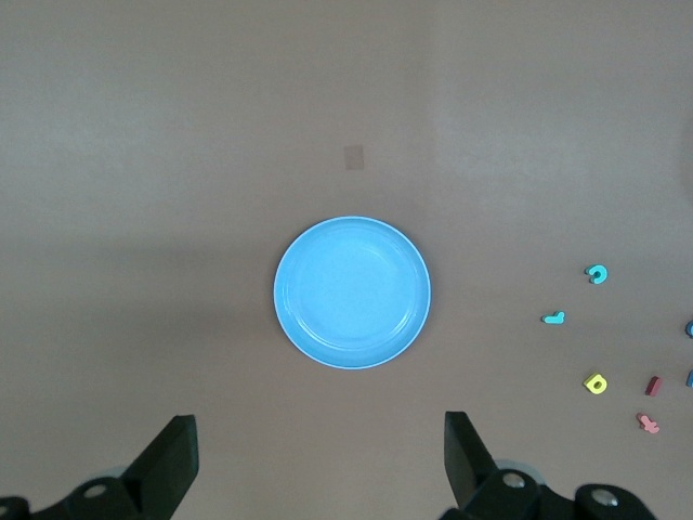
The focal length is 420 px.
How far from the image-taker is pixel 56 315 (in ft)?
1.809

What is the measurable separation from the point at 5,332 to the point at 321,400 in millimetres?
430

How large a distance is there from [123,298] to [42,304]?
0.356 ft

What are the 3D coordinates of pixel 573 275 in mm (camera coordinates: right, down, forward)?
(297, 15, 556)

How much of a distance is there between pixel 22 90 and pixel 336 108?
381mm

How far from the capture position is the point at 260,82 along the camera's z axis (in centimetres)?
50.9

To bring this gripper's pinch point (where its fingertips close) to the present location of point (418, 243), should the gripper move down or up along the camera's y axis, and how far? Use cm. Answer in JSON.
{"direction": "up", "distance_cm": 9.0}

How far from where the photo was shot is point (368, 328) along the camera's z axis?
1.828 feet

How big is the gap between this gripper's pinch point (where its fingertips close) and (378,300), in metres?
0.391

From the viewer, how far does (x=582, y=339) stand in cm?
57.0

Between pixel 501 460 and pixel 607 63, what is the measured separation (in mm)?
544

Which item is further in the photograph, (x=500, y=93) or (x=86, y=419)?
(x=86, y=419)

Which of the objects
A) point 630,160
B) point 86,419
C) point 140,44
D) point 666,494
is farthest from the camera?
point 666,494

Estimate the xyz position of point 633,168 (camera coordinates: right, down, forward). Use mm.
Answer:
(365, -124, 534)

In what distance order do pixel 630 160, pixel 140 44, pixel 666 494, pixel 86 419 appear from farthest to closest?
pixel 666 494 → pixel 86 419 → pixel 630 160 → pixel 140 44

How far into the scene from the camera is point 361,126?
520 mm

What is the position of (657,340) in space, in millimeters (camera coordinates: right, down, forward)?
(424, 105, 573)

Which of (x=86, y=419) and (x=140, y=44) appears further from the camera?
(x=86, y=419)

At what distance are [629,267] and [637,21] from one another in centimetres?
30.3

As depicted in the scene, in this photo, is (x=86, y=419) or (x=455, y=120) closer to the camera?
(x=455, y=120)

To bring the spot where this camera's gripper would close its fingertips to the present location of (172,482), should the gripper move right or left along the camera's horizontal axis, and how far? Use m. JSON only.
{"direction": "left", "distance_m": 0.044}

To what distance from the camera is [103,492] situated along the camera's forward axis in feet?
0.333

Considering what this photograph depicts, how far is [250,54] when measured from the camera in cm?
50.3

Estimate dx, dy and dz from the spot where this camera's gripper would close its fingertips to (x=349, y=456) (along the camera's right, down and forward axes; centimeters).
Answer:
(0.9, 20.9, 42.7)

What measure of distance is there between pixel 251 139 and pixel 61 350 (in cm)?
38.2

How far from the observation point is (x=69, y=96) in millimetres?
508

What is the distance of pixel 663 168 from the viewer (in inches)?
21.04
